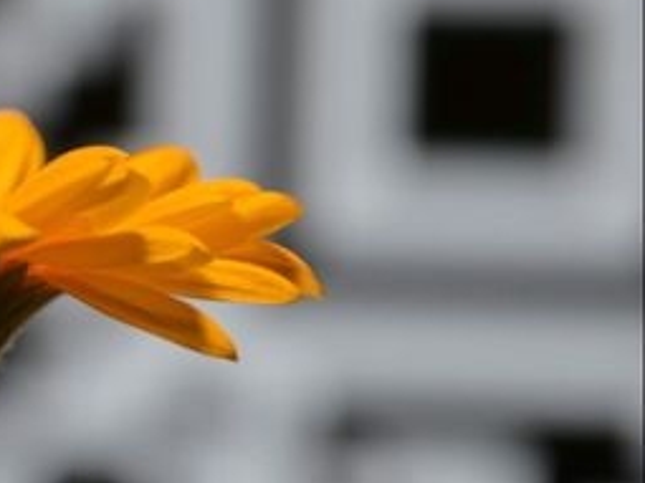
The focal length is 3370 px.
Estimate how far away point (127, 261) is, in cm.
34.0
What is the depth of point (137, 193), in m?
0.350
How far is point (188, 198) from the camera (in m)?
0.357
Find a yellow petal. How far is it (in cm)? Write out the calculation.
Location: (147, 312)
Opposite edges: (44, 271), (236, 350)
Apparent size = sqrt((236 - 44)^2 + (350 - 271)^2) = 208 px
Physical size: about 2.1 cm
Distance from the camera = focal length * physical size / apparent size = 3370 * 2.1 / 208 = 34.0 cm
